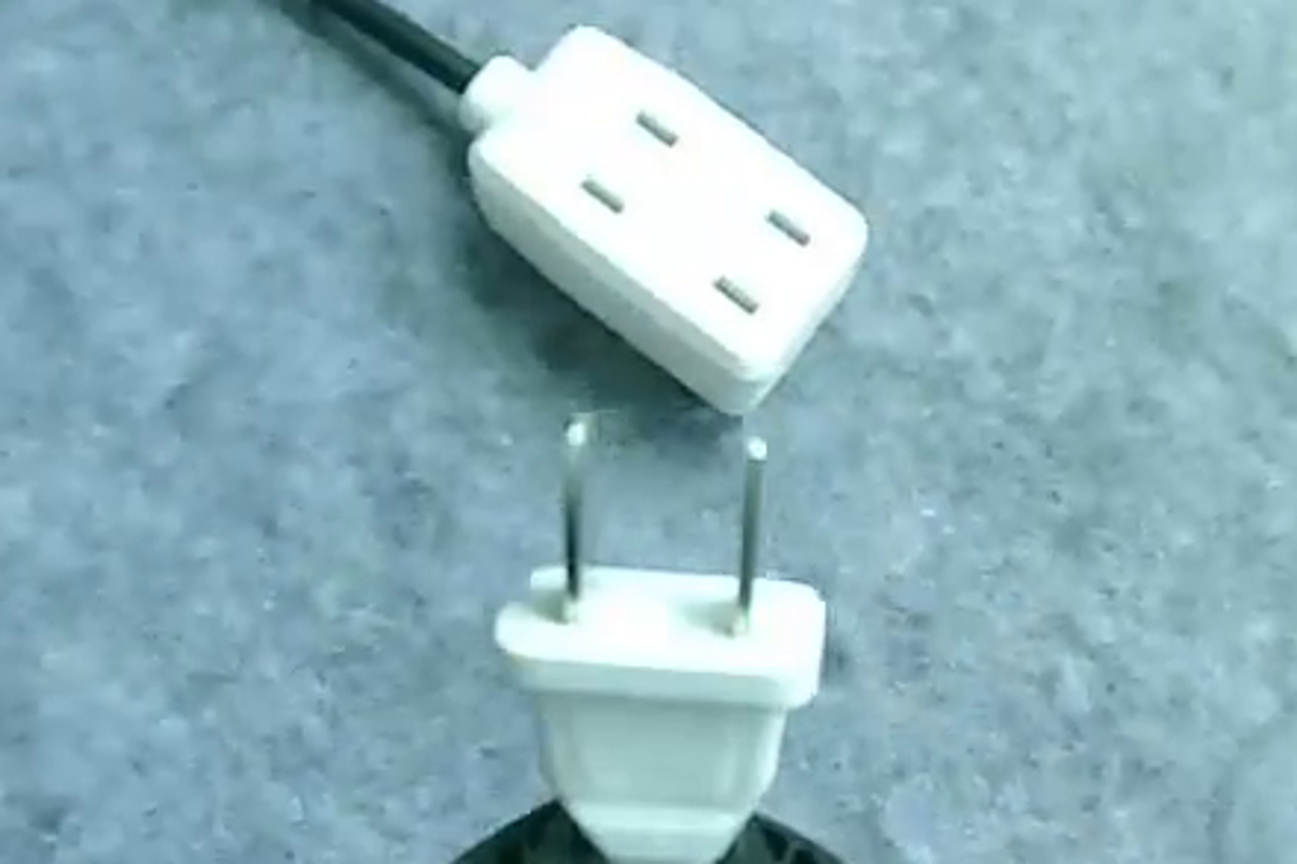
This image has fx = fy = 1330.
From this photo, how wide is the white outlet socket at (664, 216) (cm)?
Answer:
roughly 3.2 cm
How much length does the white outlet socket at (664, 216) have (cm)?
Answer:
roughly 5.6 cm
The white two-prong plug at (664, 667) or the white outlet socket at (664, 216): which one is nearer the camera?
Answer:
the white two-prong plug
